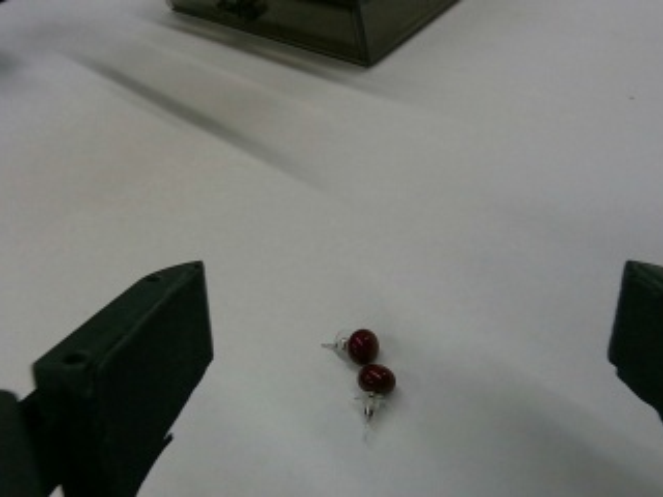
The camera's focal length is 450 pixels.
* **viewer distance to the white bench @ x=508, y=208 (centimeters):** 17.1
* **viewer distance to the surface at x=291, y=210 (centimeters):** 20.0
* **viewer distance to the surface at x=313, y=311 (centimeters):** 16.3
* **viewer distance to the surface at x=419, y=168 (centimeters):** 19.8
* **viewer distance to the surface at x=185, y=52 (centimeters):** 33.7
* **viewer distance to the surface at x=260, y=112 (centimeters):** 25.9
